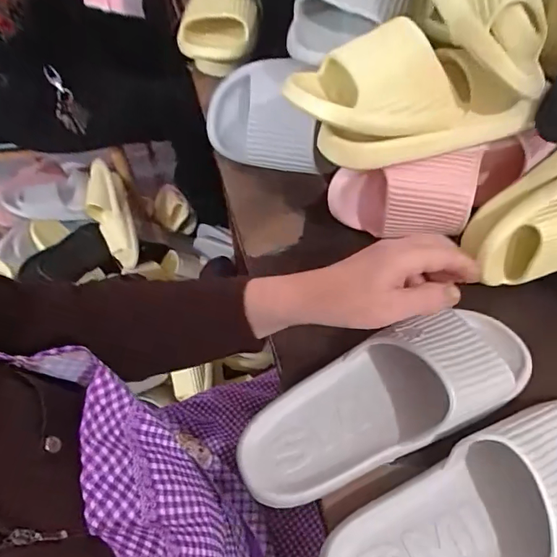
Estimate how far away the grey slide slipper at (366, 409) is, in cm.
38.0
